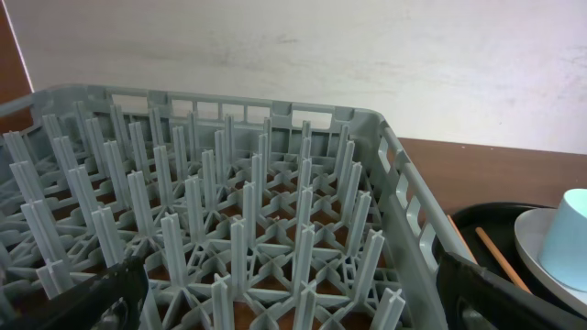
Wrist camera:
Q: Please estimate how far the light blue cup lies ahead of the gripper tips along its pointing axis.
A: 0.159m
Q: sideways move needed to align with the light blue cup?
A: Right by 0.274m
